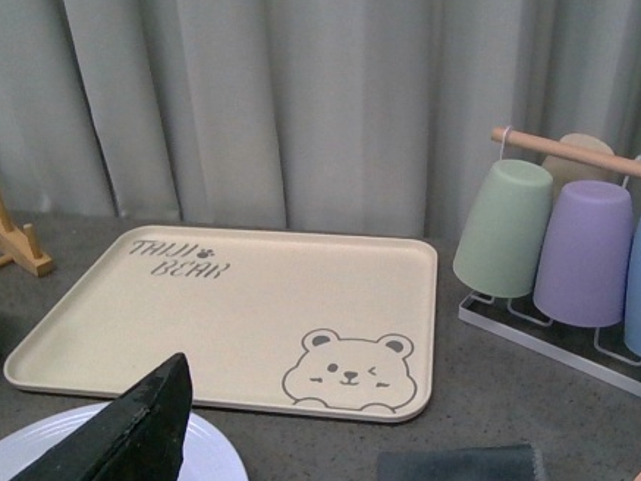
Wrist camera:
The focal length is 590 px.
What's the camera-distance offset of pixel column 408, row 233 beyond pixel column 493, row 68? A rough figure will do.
11 cm.

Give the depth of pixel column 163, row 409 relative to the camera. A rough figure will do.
9 cm.

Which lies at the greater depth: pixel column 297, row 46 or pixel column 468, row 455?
Pixel column 297, row 46.

